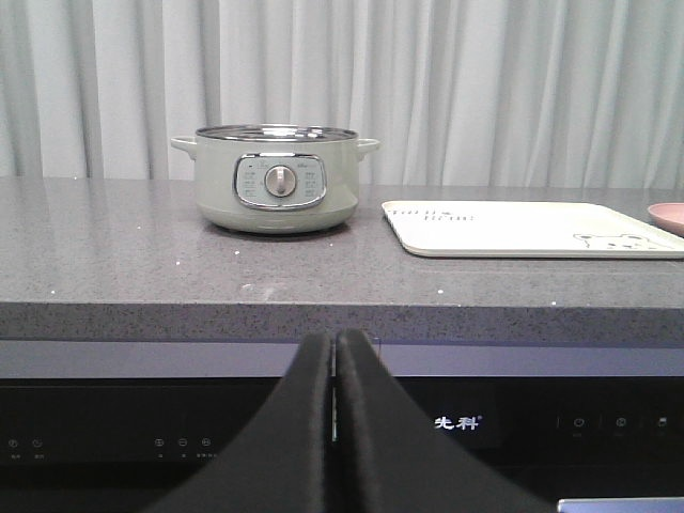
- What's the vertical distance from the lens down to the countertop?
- Roughly 0.214m
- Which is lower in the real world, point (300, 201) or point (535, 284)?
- Point (535, 284)
